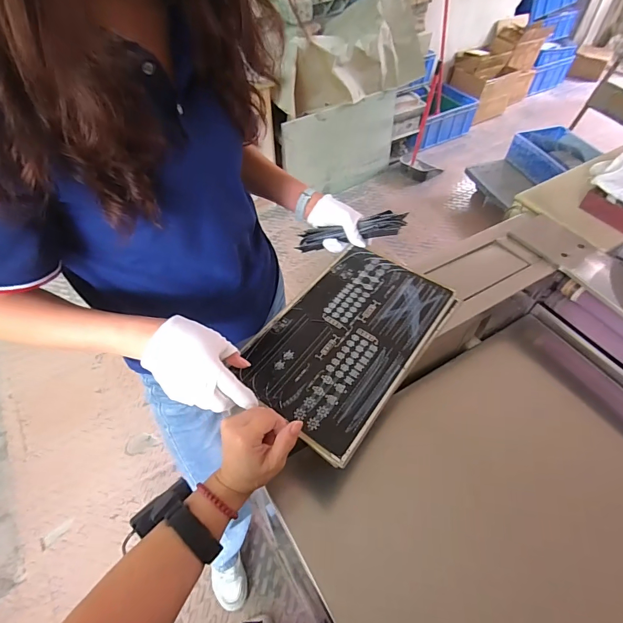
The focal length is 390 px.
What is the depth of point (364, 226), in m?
0.693
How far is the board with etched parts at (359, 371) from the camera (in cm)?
56.3
